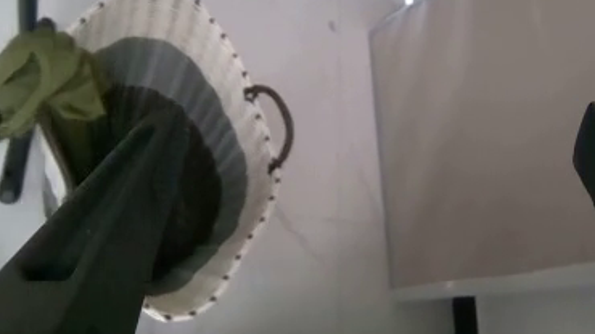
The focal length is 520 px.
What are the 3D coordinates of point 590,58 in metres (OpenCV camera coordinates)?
(0.594, -0.219, 0.983)

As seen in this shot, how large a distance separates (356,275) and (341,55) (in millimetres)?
634

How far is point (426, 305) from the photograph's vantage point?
1451 millimetres

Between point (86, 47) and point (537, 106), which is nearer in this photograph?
point (86, 47)

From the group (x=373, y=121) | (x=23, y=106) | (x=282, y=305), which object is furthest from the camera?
(x=373, y=121)

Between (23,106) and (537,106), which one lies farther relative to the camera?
(537,106)

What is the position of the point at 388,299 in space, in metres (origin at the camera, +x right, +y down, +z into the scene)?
(0.247, 0.355, 1.401)

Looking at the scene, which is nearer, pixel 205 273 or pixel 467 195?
pixel 205 273

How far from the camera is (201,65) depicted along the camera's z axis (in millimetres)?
962

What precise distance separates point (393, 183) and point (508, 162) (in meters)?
0.379

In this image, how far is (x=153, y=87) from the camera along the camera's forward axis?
1.094 metres

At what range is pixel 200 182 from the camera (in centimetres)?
112.0

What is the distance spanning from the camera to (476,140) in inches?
47.44

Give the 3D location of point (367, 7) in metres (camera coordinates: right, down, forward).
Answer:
(0.223, -0.509, 1.603)

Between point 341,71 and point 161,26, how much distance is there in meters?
0.692

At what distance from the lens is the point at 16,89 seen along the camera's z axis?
2.217ft

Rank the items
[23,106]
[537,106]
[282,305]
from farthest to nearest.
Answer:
[282,305], [537,106], [23,106]

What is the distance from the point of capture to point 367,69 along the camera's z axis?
1.550m

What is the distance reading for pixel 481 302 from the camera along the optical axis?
54.87 inches

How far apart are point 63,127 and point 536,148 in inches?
35.26

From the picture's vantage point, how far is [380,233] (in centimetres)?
143.3

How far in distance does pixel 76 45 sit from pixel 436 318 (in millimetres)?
1167

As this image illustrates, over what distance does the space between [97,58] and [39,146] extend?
13.35 inches
